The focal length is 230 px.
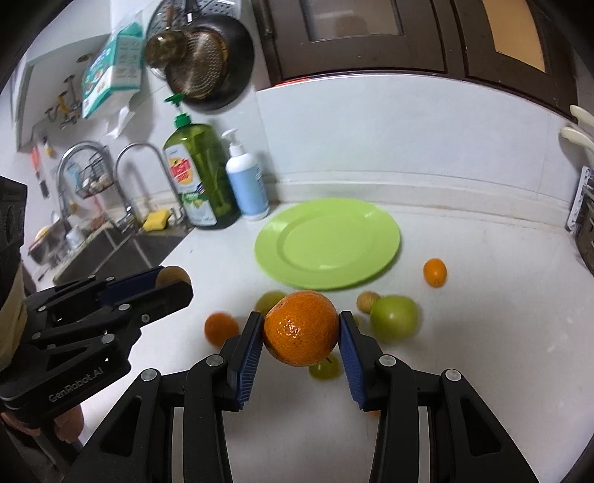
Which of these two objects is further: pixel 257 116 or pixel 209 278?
pixel 257 116

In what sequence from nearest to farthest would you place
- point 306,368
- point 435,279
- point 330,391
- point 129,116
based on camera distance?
1. point 330,391
2. point 306,368
3. point 435,279
4. point 129,116

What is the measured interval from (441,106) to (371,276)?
312 mm

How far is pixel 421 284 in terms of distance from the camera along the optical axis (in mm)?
259

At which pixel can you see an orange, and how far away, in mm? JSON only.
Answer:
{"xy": [300, 328], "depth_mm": 100}

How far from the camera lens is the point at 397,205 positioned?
0.406 m

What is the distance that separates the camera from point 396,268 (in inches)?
11.35

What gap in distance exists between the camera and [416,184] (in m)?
0.371

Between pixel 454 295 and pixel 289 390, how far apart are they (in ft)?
0.724

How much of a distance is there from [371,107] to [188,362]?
0.465 metres

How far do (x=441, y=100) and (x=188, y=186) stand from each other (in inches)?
18.97

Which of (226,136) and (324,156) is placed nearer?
(226,136)

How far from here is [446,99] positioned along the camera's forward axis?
0.255 metres

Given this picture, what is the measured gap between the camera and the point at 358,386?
0.072 metres

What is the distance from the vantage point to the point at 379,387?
67 mm

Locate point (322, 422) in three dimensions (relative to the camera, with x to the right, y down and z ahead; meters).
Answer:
(0.020, 0.148, 0.163)

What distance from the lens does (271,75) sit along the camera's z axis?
37.2cm

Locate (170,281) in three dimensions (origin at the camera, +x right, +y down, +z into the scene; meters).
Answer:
(-0.081, 0.016, 0.126)
